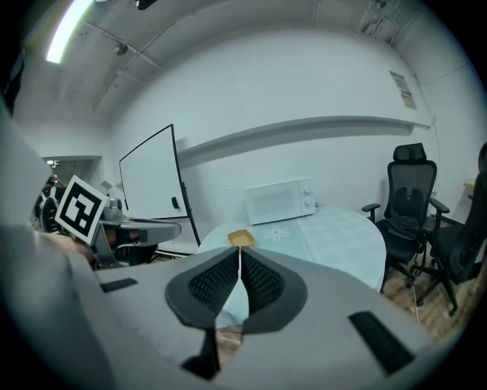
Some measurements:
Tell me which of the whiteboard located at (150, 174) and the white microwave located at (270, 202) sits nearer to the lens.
The white microwave
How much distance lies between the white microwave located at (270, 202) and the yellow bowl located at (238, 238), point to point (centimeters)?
29.5 centimetres
